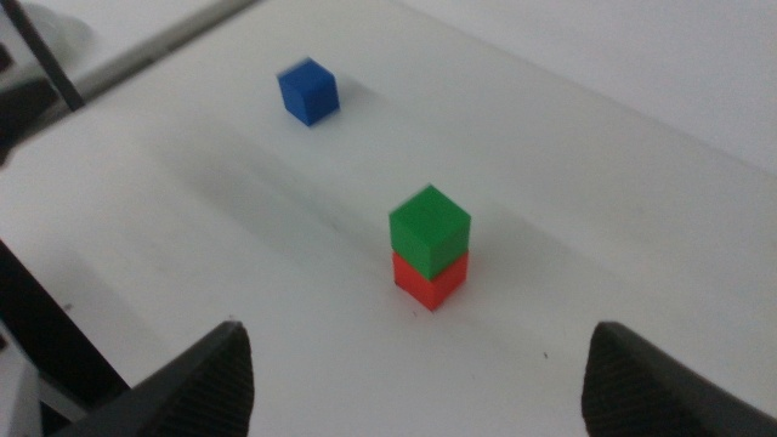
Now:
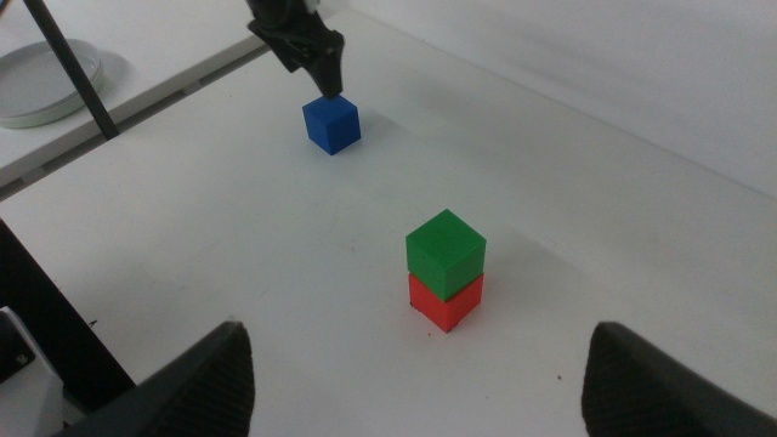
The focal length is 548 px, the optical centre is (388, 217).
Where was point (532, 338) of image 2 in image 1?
[517, 314]
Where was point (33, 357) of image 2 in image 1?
[5, 345]
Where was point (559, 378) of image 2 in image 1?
[545, 356]
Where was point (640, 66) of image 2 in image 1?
[627, 32]
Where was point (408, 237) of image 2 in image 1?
[391, 213]
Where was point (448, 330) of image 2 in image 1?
[434, 309]
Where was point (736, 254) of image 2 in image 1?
[719, 225]
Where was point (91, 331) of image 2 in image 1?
[66, 317]
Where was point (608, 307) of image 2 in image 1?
[596, 284]
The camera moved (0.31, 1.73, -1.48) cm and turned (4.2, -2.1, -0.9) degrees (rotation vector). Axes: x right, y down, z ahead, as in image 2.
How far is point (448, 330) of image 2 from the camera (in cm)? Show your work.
Match in image 1: (434, 309)
Lens distortion: small
With the camera's turn undone = (434, 309) rotated by (-4.2, 2.1, 0.9) degrees = (453, 352)
Shift in y = 352 - 330 = 22 px
Pixels from centre = 352 - 217 = 135 px
Depth = (focal length * move down - pixels from centre * move ahead) / shift = (548 * 1.73 - 135 * (-1.48)) / 22 = (948.04 - (-199.8)) / 22 = 1147.84 / 22 = 52.2 cm
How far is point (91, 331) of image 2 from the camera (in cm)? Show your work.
Match in image 1: (66, 317)
Lens distortion: small
With the camera's turn undone = (66, 317) rotated by (-4.2, 2.1, 0.9) degrees = (86, 352)
Shift in y = 352 - 331 = 21 px
Pixels from centre = 352 - 217 = 135 px
Depth = (focal length * move down - pixels from centre * move ahead) / shift = (548 * 1.73 - 135 * (-1.48)) / 21 = (948.04 - (-199.8)) / 21 = 1147.84 / 21 = 54.7 cm
